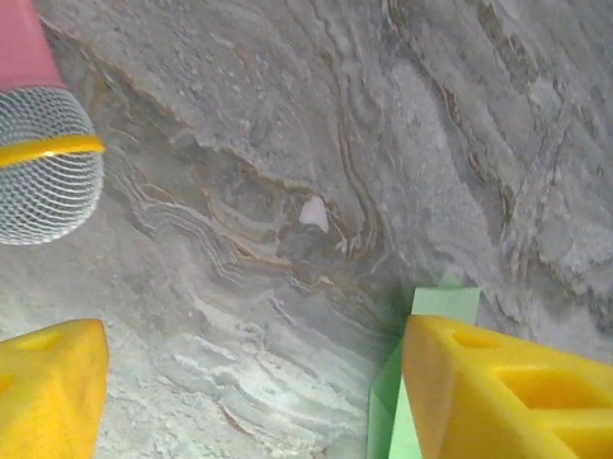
I need to know whether the green paper at (394, 439) is less than 60 cm from the hand's fingertips. (yes/no) Yes
